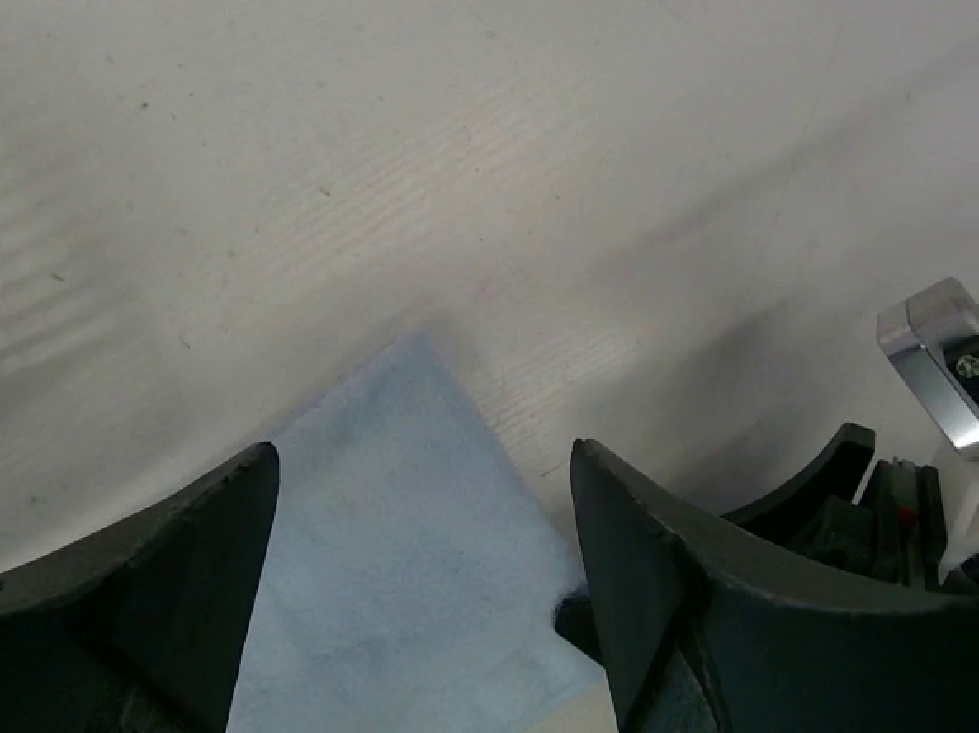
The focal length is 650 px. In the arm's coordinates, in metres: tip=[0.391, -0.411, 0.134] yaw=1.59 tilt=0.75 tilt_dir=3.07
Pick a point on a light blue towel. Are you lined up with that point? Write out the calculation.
Light blue towel: pixel (420, 572)
Spot straight below the gripper: (410, 375)
Gap right in the picture ≈ 0.004 m
Gap up in the picture ≈ -0.085 m
Picture right, in the arm's axes = (cos(yaw), sin(yaw)) = (cos(1.59), sin(1.59)) = (-0.019, 1.000)
Picture up, in the arm's axes = (-sin(yaw), cos(yaw)) = (-1.000, -0.019)
Move = gap right · picture right + gap up · picture up = 0.004 · (-0.019, 1.000) + (-0.085) · (-1.000, -0.019) = (0.085, 0.006) m
Goal = tip + move = (0.391, -0.411) + (0.085, 0.006) = (0.476, -0.405) m
Length of the move = √(0.085² + 0.006²) = 0.085 m
Lined up (within 0.02 m)? 0.085 ≥ 0.02, so no
